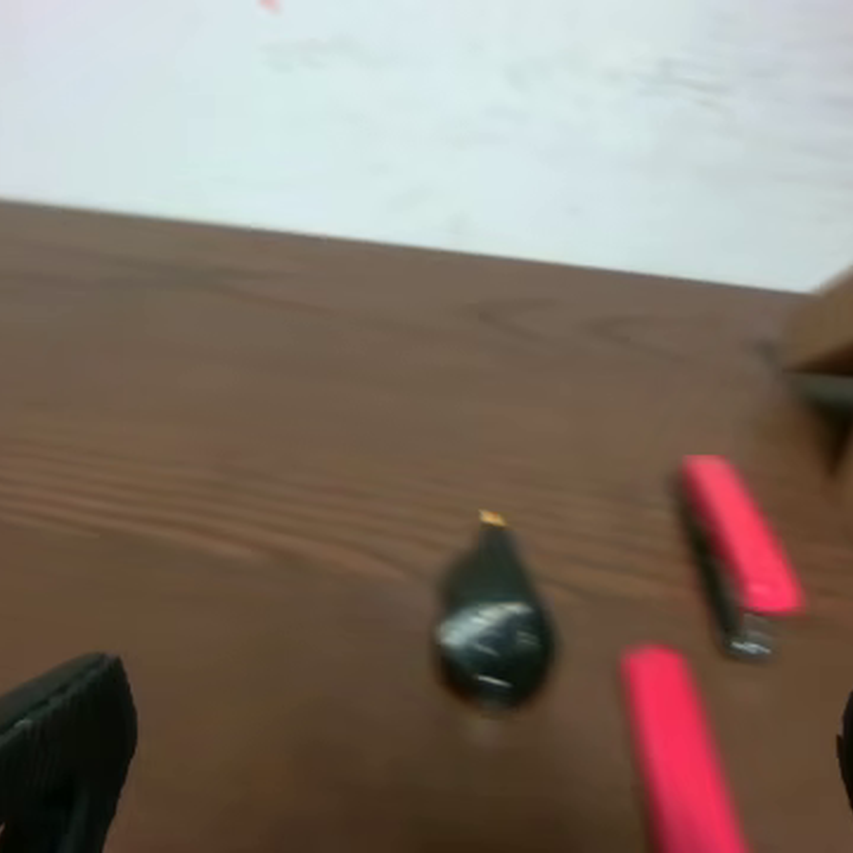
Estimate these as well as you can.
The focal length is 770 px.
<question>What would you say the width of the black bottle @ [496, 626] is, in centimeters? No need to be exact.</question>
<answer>Approximately 4 cm</answer>
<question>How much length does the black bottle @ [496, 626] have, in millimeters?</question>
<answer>Approximately 60 mm</answer>
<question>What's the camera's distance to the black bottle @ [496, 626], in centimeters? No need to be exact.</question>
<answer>Approximately 28 cm</answer>
